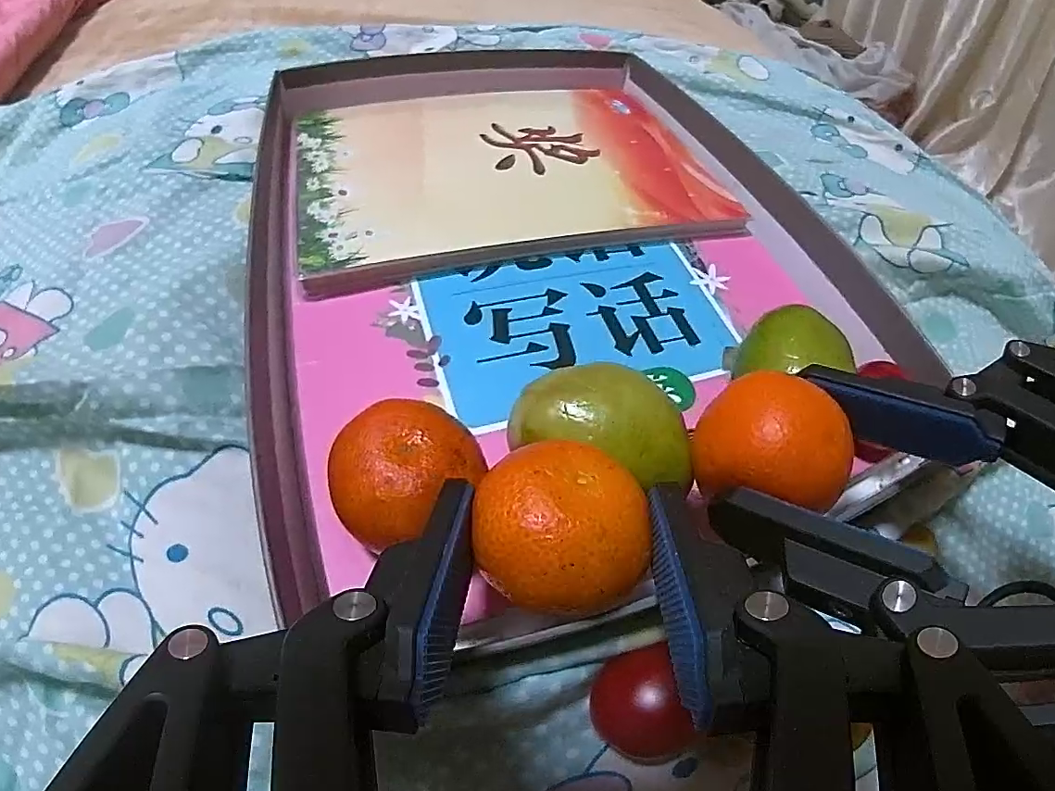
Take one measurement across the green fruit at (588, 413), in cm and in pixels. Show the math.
True span ≈ 4.5 cm
Edge pixels: (521, 393), (689, 444)
Apparent span = √((689 − 521)² + (444 − 393)²) = 176 px
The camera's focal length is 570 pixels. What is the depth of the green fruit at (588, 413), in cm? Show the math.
Distance from the camera = focal length × true span ÷ apparent span = 570 × 4.5 ÷ 176 = 14.6 cm
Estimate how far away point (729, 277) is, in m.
0.242
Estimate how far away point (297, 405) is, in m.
0.165
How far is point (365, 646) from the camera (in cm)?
7.1
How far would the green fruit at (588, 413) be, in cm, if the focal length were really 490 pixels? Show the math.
Distance from the camera = focal length × true span ÷ apparent span = 490 × 4.5 ÷ 176 = 12.5 cm
